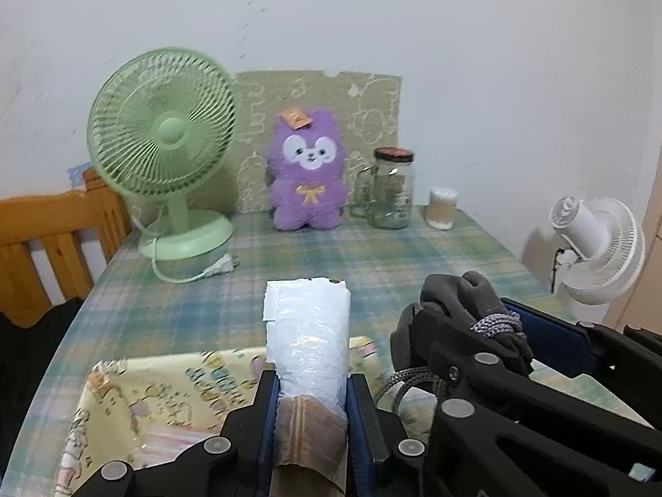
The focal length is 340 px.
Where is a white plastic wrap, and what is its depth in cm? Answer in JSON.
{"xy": [304, 312], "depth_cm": 12.4}
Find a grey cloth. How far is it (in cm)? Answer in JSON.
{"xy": [466, 299], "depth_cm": 12.3}
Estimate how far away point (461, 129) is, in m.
0.62
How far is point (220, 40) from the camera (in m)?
0.47
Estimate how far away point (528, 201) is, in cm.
73.7
